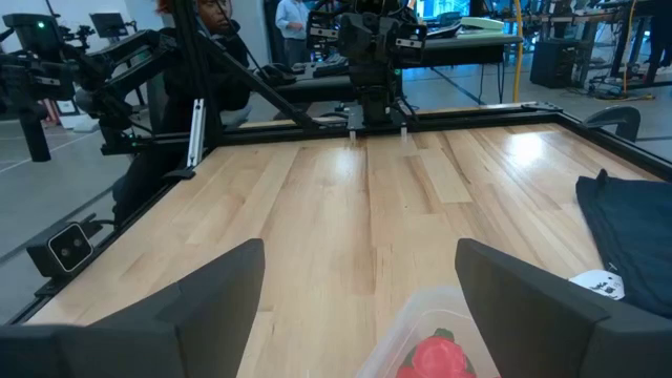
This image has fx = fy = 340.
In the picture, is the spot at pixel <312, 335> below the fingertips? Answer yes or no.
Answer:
yes
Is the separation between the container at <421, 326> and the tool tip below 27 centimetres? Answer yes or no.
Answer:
yes
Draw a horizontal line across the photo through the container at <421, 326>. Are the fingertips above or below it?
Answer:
above
